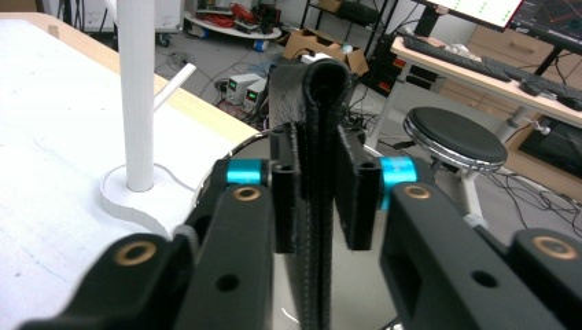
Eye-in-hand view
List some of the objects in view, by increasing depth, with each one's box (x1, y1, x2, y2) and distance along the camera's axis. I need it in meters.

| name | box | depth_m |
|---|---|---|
| white plastic stand | [100, 0, 195, 236] | 0.238 |
| wooden desk | [0, 14, 255, 329] | 0.309 |
| black round stool | [404, 107, 508, 173] | 0.853 |
| black computer mouse | [519, 80, 548, 96] | 1.065 |
| black keyboard | [482, 56, 582, 99] | 1.169 |
| black keyboard | [404, 36, 511, 82] | 1.198 |
| white power supply box | [244, 78, 266, 113] | 1.649 |
| white power supply box | [226, 73, 261, 106] | 1.678 |
| wooden desk | [366, 37, 582, 201] | 1.938 |
| cardboard box | [283, 29, 369, 76] | 2.276 |

